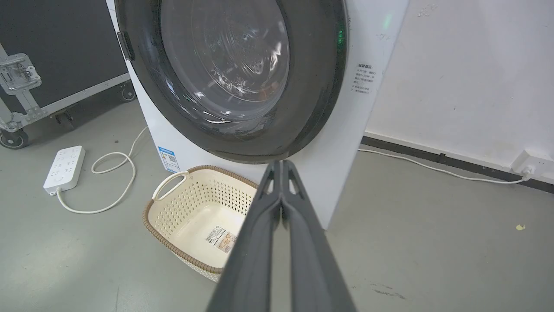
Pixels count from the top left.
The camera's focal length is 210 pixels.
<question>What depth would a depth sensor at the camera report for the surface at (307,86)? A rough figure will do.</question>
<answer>Approx. 36 cm</answer>
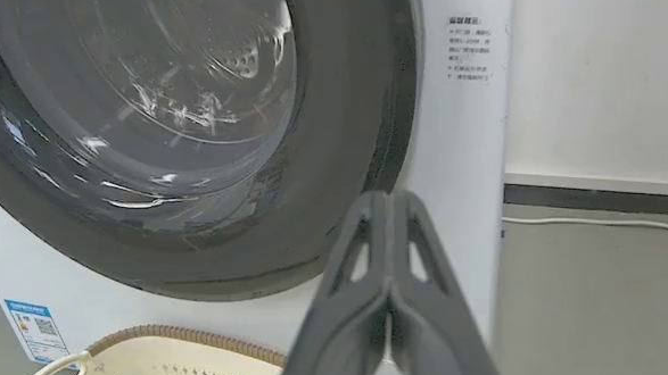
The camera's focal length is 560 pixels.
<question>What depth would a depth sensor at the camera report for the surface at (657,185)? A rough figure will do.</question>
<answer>Approx. 93 cm</answer>
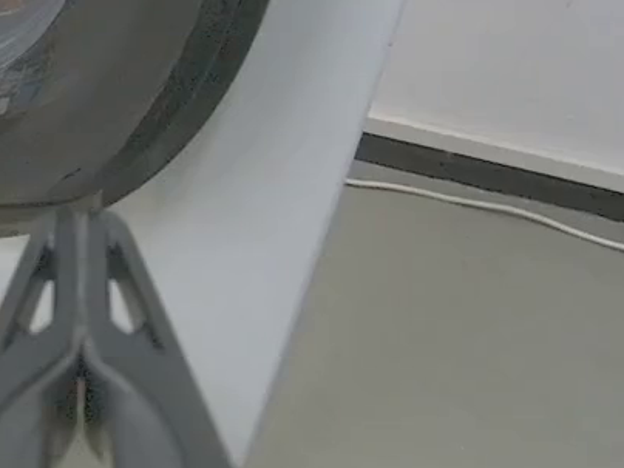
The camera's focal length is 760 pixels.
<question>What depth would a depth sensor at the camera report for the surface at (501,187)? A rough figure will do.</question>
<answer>Approx. 108 cm</answer>
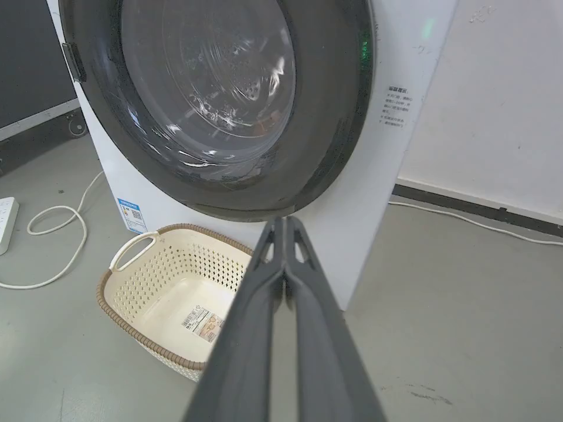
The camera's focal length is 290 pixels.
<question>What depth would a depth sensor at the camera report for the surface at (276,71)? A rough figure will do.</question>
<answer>Approx. 40 cm</answer>
